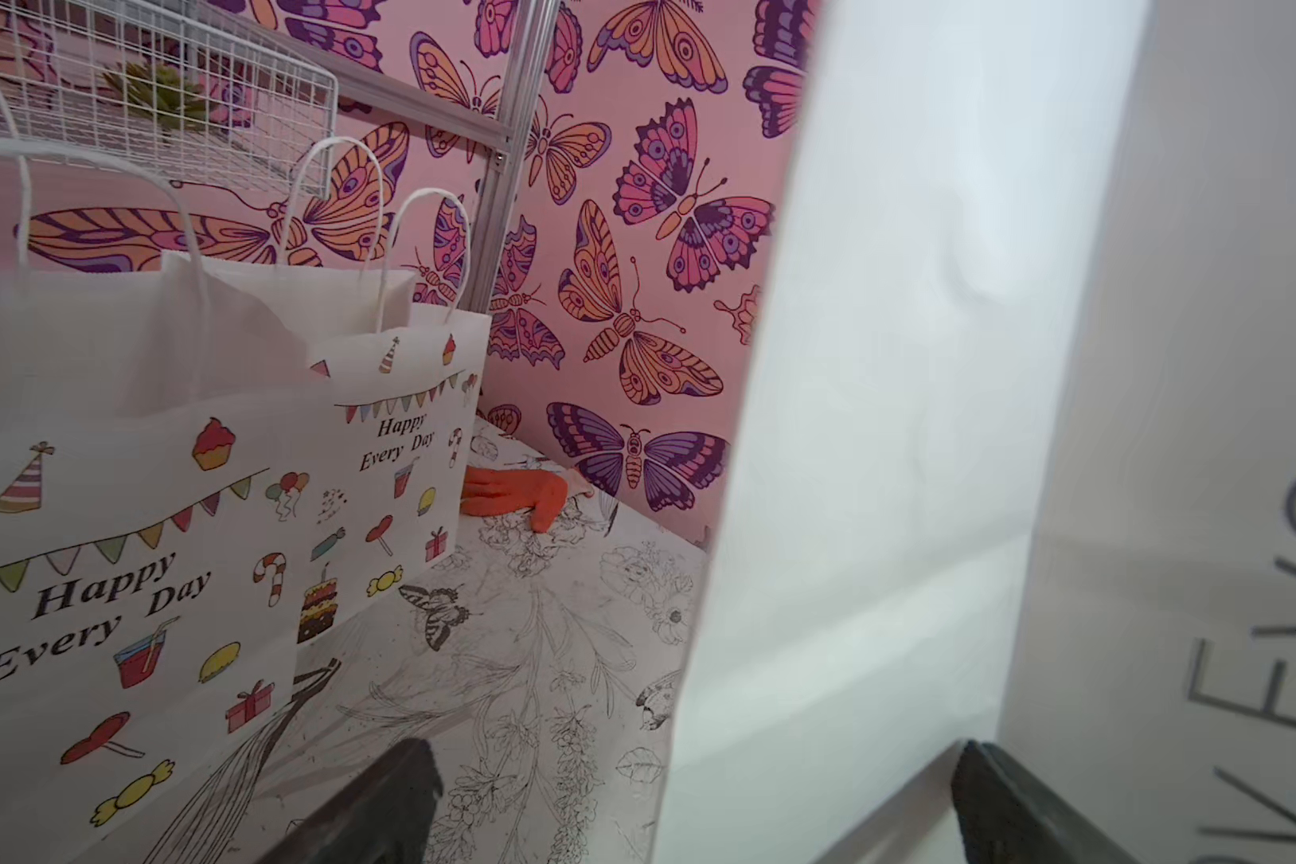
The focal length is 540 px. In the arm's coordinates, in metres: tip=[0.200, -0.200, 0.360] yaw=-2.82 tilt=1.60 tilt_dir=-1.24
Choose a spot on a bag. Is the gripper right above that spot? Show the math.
Bag: pixel (128, 602)
Where the gripper would land: (701, 771)
Error right in the image ≈ -0.234 m
Error up in the image ≈ 0.149 m
Image right, in the arm's axes = (cos(yaw), sin(yaw)) = (cos(-2.82), sin(-2.82)) = (-0.949, -0.316)
Image up, in the arm's axes = (-sin(yaw), cos(yaw)) = (0.316, -0.949)
Move = error right · image right + error up · image up = -0.234 · (-0.949, -0.316) + 0.149 · (0.316, -0.949) = (0.269, -0.067) m
Target = tip + move = (0.200, -0.200) + (0.269, -0.067) = (0.469, -0.267) m
Length of the move = √(0.269² + (-0.067)²) = 0.277 m
Lined up (within 0.02 m)? 0.277 ≥ 0.02, so no
